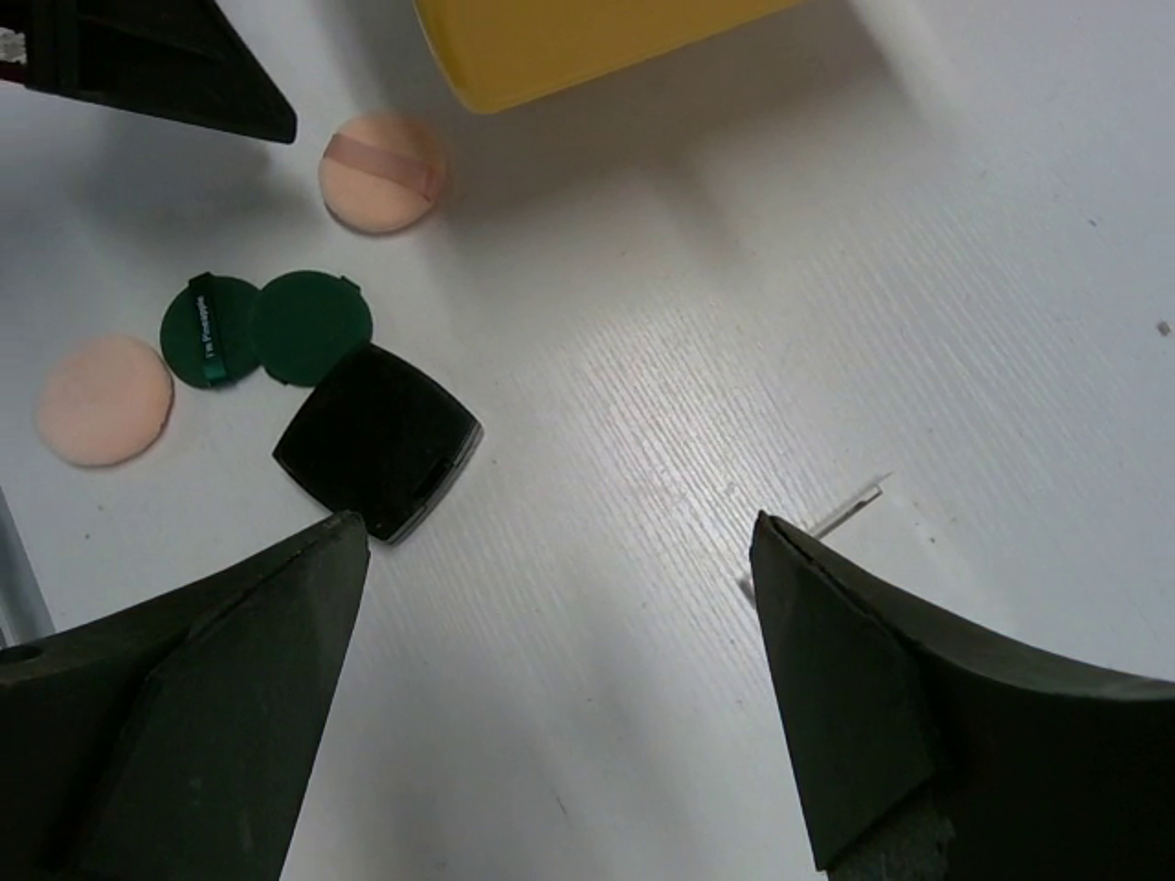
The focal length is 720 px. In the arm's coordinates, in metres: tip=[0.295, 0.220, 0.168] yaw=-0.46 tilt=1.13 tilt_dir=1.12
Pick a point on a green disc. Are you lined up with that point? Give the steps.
Green disc: pixel (313, 316)
Going straight down, the gripper lands at: (578, 579)
Offset right in the picture ≈ -0.119 m
Offset up in the picture ≈ 0.113 m
Picture right, in the arm's axes = (cos(yaw), sin(yaw)) = (cos(-0.46), sin(-0.46)) = (0.896, -0.444)
Picture up, in the arm's axes = (-sin(yaw), cos(yaw)) = (0.444, 0.896)
Move = offset right × picture right + offset up × picture up = -0.119 × (0.896, -0.444) + 0.113 × (0.444, 0.896) = (-0.056, 0.154) m
Target = tip + move = (0.295, 0.220) + (-0.056, 0.154) = (0.239, 0.374) m
Distance to move = √((-0.056)² + 0.154²) = 0.164 m
Lined up (within 0.02 m)? 0.164 ≥ 0.02, so no
